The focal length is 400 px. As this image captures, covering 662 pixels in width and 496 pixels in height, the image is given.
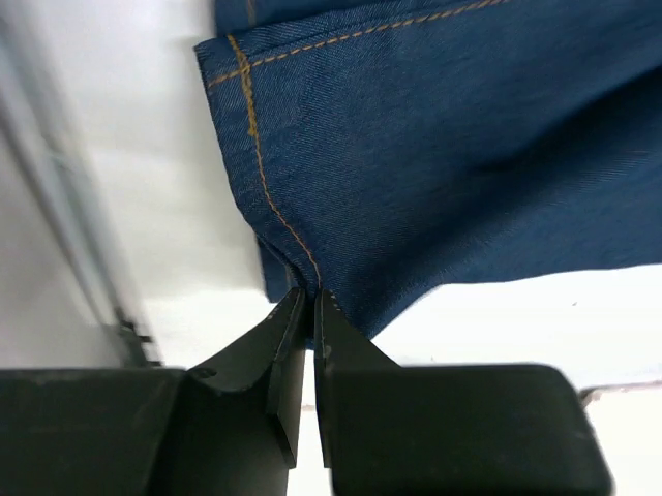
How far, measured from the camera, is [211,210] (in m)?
0.19

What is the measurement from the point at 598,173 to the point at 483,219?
5.1 centimetres

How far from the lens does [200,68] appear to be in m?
0.14

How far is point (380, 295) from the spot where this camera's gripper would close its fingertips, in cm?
6.3

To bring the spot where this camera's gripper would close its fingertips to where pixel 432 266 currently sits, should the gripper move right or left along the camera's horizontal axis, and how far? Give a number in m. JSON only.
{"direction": "right", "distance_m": 0.058}

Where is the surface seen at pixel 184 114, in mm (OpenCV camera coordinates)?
(-56, -56, 161)

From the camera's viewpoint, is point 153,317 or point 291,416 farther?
point 153,317

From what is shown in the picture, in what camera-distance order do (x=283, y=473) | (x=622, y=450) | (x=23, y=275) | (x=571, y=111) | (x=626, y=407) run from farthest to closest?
(x=622, y=450) → (x=626, y=407) → (x=23, y=275) → (x=571, y=111) → (x=283, y=473)

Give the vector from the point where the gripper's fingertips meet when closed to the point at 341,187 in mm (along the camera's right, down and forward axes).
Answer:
(13, -47, 33)

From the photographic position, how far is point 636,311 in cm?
28.5

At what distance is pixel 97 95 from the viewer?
15.3 cm

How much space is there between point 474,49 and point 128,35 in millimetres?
127

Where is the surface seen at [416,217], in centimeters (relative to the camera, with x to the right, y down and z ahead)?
(4.5, -1.8, 19.5)

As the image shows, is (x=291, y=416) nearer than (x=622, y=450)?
Yes

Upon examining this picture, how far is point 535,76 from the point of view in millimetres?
164

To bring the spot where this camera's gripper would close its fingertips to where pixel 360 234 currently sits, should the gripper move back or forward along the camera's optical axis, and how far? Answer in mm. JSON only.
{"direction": "forward", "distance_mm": 45}

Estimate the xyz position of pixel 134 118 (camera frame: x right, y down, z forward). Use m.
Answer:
(-0.076, -0.054, 0.161)

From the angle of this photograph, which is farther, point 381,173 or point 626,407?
point 626,407

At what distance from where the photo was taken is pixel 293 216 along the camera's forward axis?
0.18 metres

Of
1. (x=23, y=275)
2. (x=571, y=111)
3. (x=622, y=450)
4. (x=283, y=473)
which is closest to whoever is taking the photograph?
(x=283, y=473)

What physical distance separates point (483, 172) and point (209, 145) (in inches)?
4.91

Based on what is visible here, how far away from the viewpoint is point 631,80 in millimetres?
166

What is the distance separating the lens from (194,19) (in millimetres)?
140

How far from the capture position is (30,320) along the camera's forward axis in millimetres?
230

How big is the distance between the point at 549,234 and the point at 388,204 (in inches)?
3.73

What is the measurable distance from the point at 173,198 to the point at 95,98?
0.167ft

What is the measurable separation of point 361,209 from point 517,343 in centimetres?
18.6
